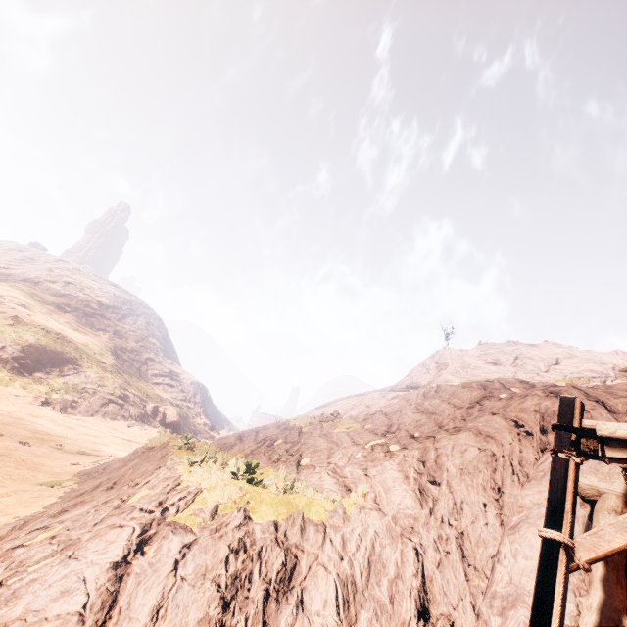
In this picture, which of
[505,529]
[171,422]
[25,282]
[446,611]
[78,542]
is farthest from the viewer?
[25,282]

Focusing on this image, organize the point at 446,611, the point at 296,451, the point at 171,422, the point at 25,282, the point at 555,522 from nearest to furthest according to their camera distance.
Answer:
1. the point at 555,522
2. the point at 446,611
3. the point at 296,451
4. the point at 171,422
5. the point at 25,282

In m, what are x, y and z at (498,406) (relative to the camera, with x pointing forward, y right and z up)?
(8.94, 5.26, -2.64)

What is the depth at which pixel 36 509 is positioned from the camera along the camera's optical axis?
7414mm

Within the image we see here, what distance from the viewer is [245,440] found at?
12.2 m

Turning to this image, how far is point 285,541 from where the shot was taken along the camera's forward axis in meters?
4.78

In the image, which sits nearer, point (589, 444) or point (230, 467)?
point (589, 444)

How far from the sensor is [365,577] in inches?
192

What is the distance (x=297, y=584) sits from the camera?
431 centimetres

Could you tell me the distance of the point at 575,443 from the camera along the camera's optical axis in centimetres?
366

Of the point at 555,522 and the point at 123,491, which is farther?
the point at 123,491

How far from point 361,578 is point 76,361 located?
126ft

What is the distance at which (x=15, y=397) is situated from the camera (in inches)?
867

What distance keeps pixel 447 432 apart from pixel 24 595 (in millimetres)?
8841

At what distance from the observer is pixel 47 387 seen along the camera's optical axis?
26.4 m

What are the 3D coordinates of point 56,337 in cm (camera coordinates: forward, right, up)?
(3362, -2758, -257)

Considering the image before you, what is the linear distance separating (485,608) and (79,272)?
87003mm

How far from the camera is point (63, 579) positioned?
3580mm

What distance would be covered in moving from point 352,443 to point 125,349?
56.1 metres

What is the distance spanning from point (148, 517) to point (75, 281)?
73798 millimetres

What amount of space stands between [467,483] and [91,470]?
41.6 feet

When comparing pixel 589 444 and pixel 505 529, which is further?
pixel 505 529

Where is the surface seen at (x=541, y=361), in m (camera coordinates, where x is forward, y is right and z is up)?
(30.56, 22.21, -4.73)
